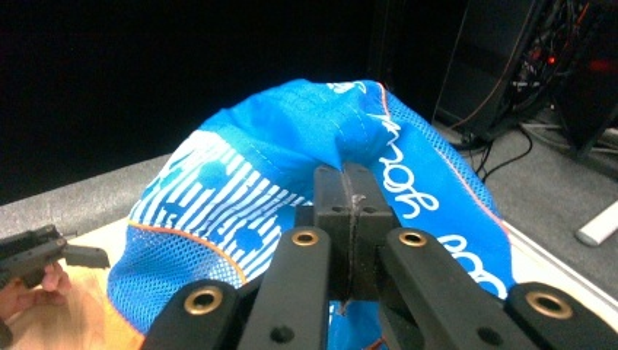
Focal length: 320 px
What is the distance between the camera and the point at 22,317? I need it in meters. 0.343 m.
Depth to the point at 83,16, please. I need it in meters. 0.868 m.
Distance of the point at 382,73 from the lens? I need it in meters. 1.446 m.
